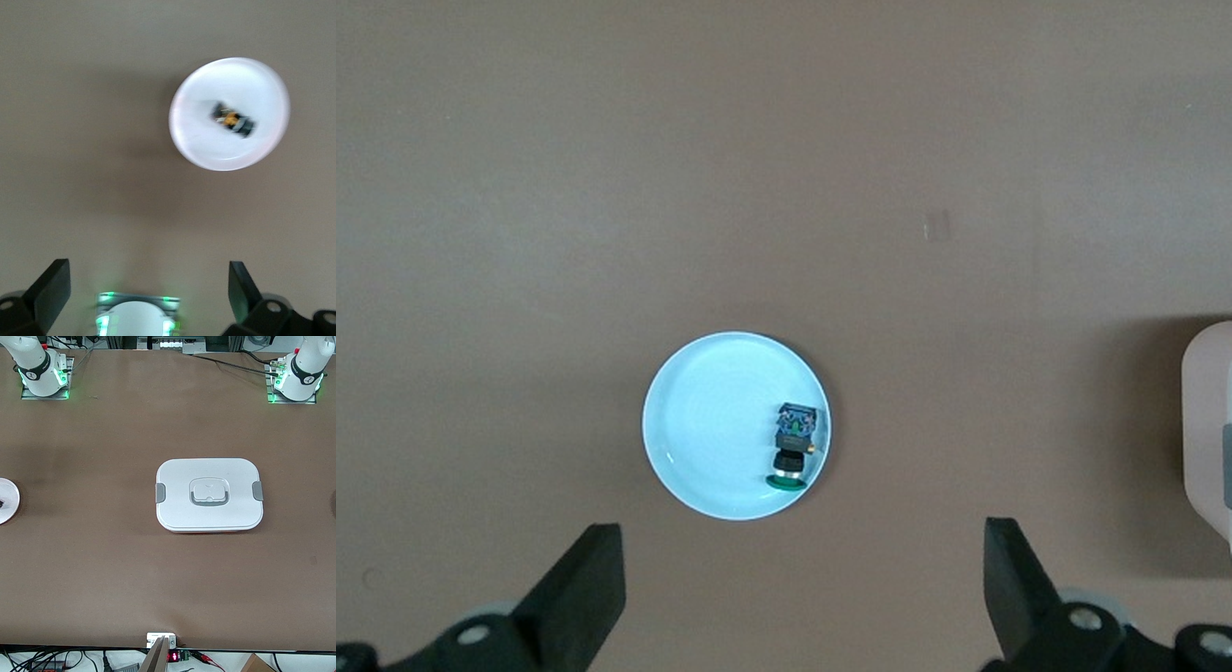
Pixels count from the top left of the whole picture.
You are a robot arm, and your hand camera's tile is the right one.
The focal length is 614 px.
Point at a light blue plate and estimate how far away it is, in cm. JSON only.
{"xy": [704, 415], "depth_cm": 61.0}
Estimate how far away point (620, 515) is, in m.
0.618
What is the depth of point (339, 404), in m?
0.629
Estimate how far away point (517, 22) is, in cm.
60.9
